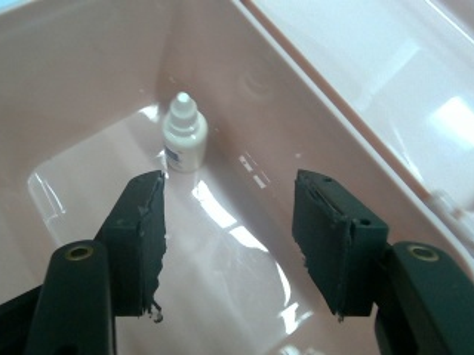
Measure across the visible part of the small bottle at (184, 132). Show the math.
Physical span ≈ 2.8 cm
Opposite edges: (163, 132), (206, 132)
Span in the image = 206 - 163 = 43 px
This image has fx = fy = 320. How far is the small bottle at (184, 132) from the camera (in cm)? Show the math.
Distance from the camera = focal length * physical span / span in the image = 320 * 2.8 / 43 = 20.8 cm
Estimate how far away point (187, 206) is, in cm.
24.6
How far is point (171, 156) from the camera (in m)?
0.23
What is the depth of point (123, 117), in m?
0.27
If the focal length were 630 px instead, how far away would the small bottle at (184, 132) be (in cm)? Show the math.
Distance from the camera = focal length * physical span / span in the image = 630 * 2.8 / 43 = 41.0 cm
